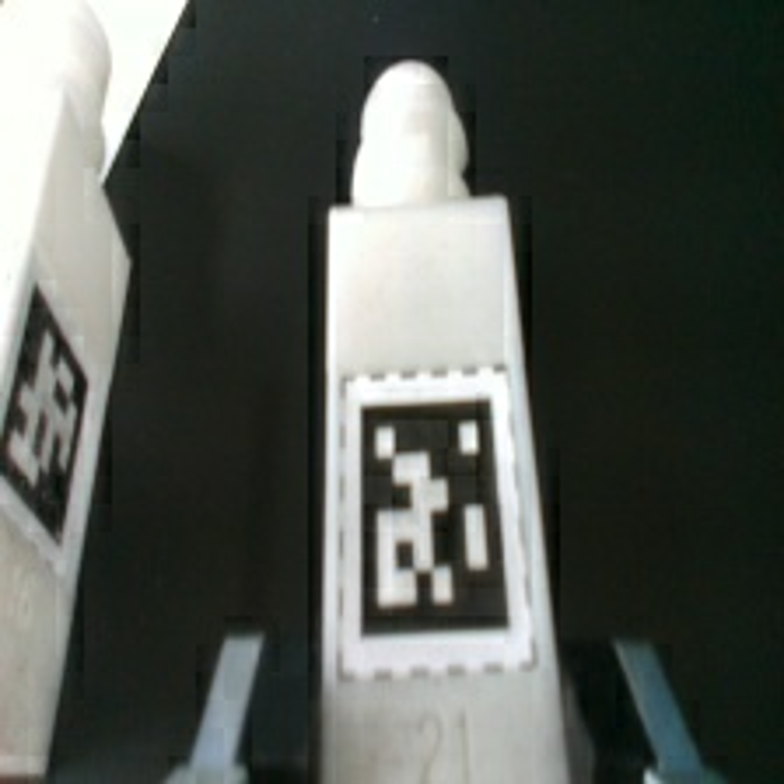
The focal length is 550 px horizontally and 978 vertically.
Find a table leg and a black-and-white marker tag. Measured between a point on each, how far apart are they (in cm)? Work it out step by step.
Table leg: at (428, 351), depth ≈ 8.5 cm
Black-and-white marker tag: at (428, 519), depth ≈ 7.7 cm
Offset across the image ≈ 1.3 cm
Depth offset = 8.5 - 7.7 = 0.8 cm
Straight-line distance = sqrt(offset across the image^2 + depth offset^2) = sqrt(1.3^2 + 0.8^2) = 1.5 cm
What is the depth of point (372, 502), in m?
0.077
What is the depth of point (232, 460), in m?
0.109
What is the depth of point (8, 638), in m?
0.080
